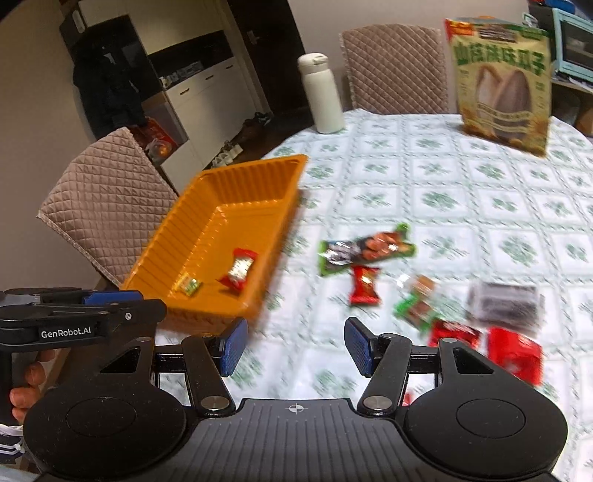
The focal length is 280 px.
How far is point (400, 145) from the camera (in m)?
0.468
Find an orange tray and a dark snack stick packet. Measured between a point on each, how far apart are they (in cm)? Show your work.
Orange tray: pixel (229, 208), depth ≈ 48.1 cm
Dark snack stick packet: pixel (336, 255), depth ≈ 31.6 cm
Gap in the image plane ≈ 18.6 cm
Depth gap = 48.1 - 31.6 = 16.5 cm
Straight-line distance = sqrt(gap in the image plane^2 + depth gap^2) = sqrt(18.6^2 + 16.5^2) = 24.9 cm
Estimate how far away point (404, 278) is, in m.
0.288
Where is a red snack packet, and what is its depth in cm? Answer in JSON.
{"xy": [363, 295], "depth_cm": 28.0}
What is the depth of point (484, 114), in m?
0.377
